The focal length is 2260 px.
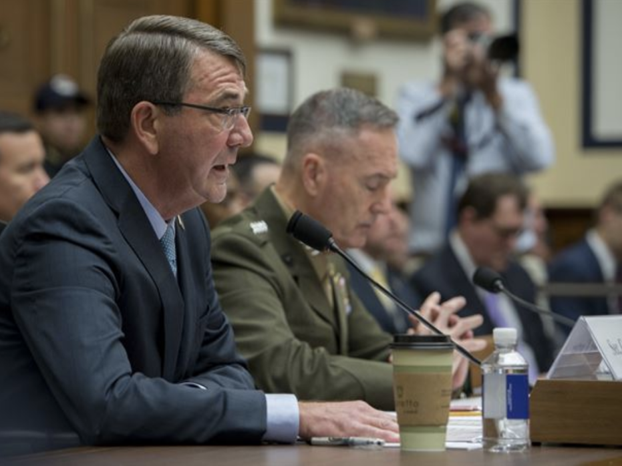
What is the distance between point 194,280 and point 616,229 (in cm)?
721

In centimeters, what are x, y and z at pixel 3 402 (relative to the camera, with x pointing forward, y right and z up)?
(324, -44, -24)

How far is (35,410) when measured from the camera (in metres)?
3.19

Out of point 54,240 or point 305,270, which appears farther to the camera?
point 305,270

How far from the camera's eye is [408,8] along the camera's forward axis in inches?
457

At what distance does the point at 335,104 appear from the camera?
15.9 feet

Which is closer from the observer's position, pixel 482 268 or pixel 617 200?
pixel 482 268

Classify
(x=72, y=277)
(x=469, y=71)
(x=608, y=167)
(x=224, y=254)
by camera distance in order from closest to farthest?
(x=72, y=277), (x=224, y=254), (x=469, y=71), (x=608, y=167)

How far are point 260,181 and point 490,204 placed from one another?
102cm

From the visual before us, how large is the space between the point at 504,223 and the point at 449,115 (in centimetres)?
117

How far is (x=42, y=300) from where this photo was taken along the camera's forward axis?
310cm

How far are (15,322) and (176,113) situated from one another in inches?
17.5

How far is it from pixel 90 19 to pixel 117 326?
5.73 m

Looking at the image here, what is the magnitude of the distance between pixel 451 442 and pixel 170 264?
1.79 ft

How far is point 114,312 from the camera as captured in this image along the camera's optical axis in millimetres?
3159

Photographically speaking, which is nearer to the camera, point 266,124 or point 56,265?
point 56,265

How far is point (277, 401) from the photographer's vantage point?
321cm

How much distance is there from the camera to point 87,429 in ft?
9.89

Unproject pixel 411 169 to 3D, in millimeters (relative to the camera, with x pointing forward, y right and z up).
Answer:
(9364, 416, 262)

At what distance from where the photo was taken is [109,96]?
350 centimetres

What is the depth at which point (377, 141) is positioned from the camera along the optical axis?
4.84 metres

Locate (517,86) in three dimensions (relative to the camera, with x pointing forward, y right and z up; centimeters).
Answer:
(941, 86, 61)

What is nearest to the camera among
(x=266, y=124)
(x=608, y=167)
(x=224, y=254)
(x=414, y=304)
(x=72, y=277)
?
(x=72, y=277)
